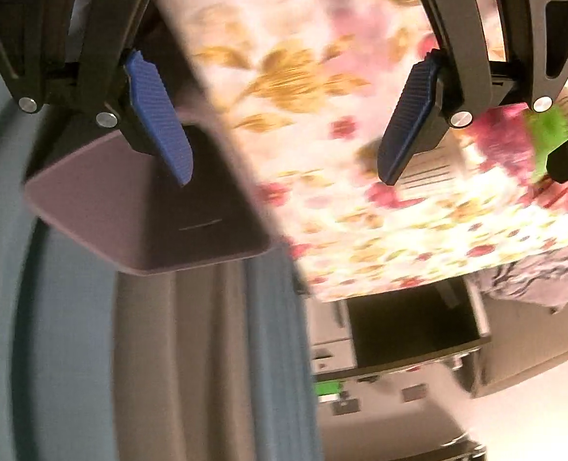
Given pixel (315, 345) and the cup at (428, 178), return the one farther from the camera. Pixel (315, 345).
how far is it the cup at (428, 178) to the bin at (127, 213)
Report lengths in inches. 15.6 inches.
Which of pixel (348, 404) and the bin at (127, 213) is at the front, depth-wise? The bin at (127, 213).
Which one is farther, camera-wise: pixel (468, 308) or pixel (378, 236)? Pixel (468, 308).
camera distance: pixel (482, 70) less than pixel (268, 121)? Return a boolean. True
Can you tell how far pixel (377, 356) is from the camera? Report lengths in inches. 56.6 inches.
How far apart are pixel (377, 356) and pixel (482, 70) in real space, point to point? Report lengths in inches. 63.4 inches.
